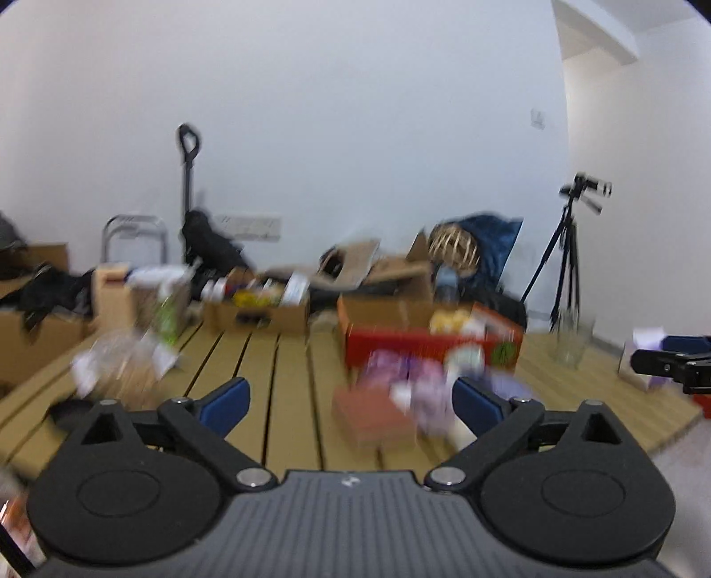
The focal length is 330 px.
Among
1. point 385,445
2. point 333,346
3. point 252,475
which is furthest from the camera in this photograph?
point 333,346

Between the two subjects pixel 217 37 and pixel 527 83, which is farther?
pixel 527 83

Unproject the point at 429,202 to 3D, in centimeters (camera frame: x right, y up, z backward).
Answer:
(31.5, 39.2, -129.2)

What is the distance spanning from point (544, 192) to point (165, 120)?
68.11 inches

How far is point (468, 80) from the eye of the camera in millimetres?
1199

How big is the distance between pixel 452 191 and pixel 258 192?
2.562 ft

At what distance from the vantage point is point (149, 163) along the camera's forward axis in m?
1.053

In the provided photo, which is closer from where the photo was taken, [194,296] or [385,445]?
[385,445]

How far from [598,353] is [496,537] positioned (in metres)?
0.863

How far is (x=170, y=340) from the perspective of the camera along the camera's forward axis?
559 millimetres

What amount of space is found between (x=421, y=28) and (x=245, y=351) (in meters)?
1.507

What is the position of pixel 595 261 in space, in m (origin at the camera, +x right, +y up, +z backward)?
(1.910, 0.292, -2.088)

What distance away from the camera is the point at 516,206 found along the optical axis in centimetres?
136.2

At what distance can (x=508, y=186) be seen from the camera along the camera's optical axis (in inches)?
52.59

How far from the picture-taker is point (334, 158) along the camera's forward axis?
119.2cm

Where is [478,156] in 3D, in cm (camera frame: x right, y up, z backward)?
(55.1, 62.1, -128.4)

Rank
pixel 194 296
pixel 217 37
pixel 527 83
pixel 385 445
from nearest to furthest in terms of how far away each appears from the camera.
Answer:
1. pixel 385 445
2. pixel 194 296
3. pixel 217 37
4. pixel 527 83

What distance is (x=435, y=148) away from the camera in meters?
1.248

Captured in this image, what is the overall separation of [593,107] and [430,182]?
2.176 m

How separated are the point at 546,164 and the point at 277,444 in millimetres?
1674

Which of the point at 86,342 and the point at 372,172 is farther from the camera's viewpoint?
the point at 372,172

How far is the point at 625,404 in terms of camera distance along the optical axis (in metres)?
0.410

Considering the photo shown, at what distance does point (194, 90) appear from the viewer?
3.348 feet
